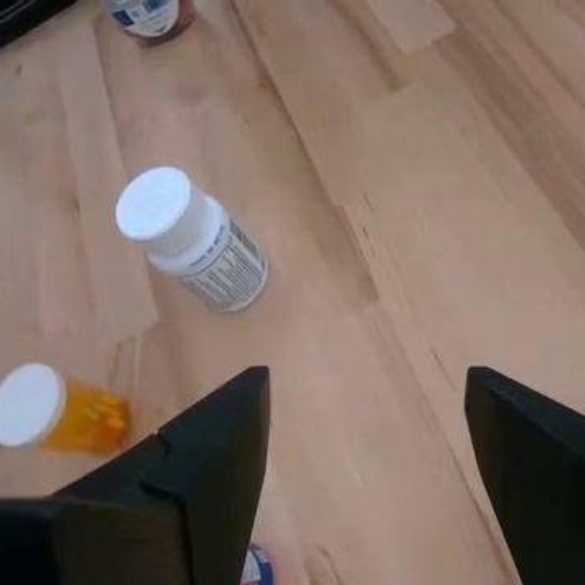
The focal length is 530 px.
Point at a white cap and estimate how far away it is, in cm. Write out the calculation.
Location: (26, 407)
Edges: (8, 445), (47, 366)
Apparent span = √((47 - 8)² + (445 - 366)²) = 88 px
Physical span ≈ 4.3 cm
Depth = focal length × physical span / apparent span = 530 × 4.3 / 88 = 25.9 cm
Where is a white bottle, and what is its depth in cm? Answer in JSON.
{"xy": [171, 218], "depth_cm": 26.1}
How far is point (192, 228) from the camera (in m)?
0.27
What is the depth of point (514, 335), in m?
0.28
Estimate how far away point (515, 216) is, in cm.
30.6
